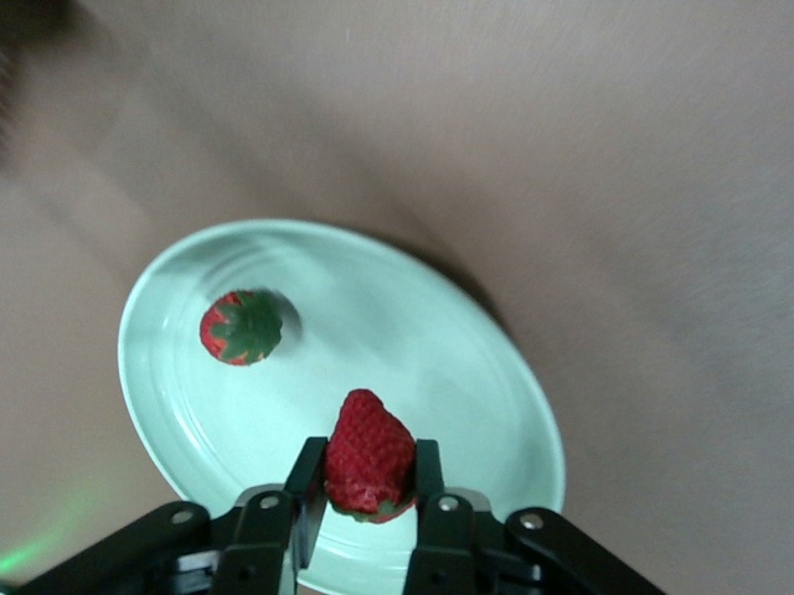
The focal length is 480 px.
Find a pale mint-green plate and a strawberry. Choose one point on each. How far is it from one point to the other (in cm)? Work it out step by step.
Pale mint-green plate: pixel (387, 327), depth: about 19.2 cm
Strawberry: pixel (370, 455), depth: about 13.8 cm
Gap in the image plane: about 3.4 cm
Depth gap = 19.2 - 13.8 = 5.4 cm
Straight-line distance = sqrt(gap in the image plane^2 + depth gap^2) = sqrt(3.4^2 + 5.4^2) = 6.4 cm
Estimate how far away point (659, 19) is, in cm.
13.0
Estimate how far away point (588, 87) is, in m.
0.141
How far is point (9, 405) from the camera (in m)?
0.309
